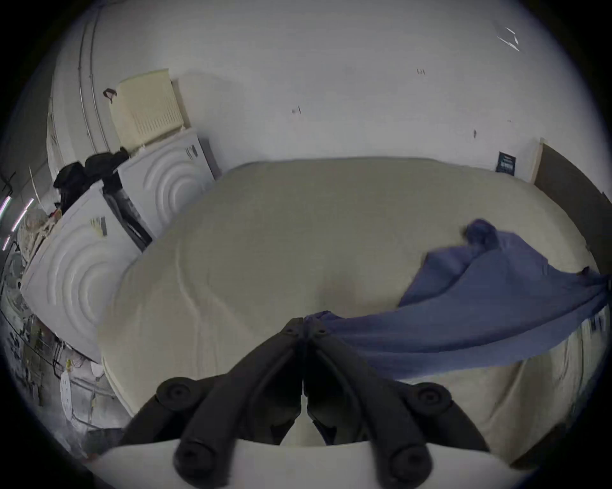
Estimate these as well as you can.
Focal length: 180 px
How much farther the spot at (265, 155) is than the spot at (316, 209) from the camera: 50 centimetres.
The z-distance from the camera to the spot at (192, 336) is 27 centimetres.
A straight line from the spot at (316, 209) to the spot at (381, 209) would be 17 centimetres long.
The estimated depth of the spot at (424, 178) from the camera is 56 centimetres.
